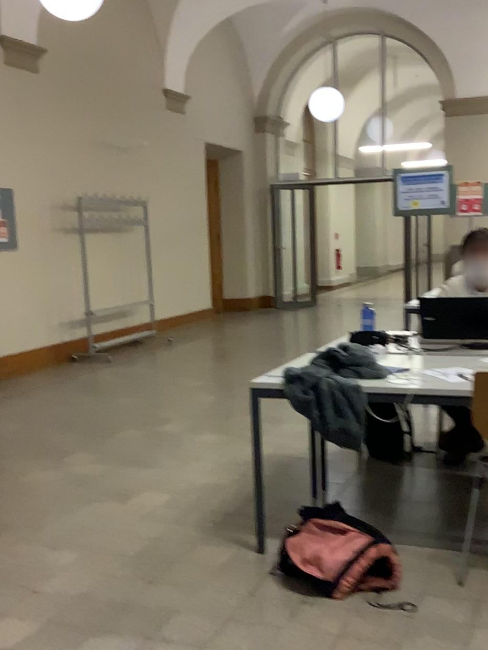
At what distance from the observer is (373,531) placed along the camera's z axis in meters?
3.30

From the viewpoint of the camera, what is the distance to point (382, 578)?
3.01 m

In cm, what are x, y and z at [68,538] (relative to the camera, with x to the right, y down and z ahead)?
(-77, 93, 363)

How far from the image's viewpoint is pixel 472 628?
8.90 feet

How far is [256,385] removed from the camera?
11.0 ft

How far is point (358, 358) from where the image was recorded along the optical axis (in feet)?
11.5

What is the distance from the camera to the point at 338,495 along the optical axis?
4.16 meters

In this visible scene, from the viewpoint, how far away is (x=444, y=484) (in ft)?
13.8

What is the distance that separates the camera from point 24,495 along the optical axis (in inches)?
167

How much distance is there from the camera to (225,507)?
399 centimetres

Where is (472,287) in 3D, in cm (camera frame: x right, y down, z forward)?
(122, -20, 443)

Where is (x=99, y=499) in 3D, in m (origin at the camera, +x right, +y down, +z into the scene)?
(-0.72, 0.87, 4.14)
